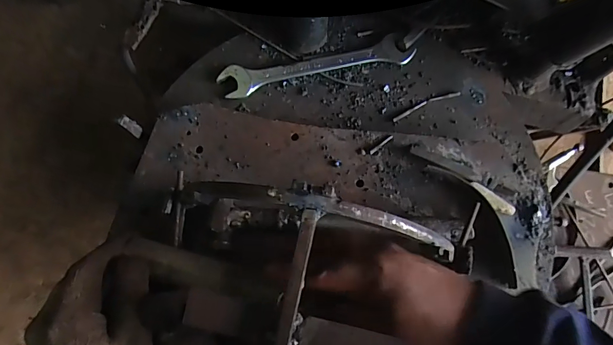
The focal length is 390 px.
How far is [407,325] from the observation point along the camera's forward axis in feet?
0.835

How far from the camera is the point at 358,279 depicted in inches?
10.43

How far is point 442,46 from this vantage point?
1.468 feet

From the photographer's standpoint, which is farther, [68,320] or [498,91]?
[498,91]

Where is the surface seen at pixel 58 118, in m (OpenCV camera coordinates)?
(-0.783, -0.170, 1.247)

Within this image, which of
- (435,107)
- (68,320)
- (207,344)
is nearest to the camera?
(68,320)

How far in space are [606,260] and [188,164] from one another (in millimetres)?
679

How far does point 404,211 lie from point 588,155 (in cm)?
19.7

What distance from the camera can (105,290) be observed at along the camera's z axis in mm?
296

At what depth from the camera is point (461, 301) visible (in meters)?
0.256

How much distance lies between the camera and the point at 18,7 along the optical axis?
140.5cm

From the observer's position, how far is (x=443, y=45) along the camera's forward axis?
0.448m

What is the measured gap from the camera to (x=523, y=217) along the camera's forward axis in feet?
1.215

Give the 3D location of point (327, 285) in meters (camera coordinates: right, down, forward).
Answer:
(0.014, 0.077, 0.270)

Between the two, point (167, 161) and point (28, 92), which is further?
point (28, 92)

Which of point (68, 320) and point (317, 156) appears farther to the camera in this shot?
point (317, 156)

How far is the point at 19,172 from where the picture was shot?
1228 millimetres

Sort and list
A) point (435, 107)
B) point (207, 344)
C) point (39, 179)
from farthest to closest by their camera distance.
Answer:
point (39, 179), point (435, 107), point (207, 344)

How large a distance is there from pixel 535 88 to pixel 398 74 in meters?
0.156

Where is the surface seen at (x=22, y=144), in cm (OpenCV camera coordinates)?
(-89.2, -8.8, 124.0)

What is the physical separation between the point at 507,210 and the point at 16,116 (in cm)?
144.9

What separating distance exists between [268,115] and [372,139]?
0.115 m

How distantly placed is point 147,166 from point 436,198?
282 millimetres
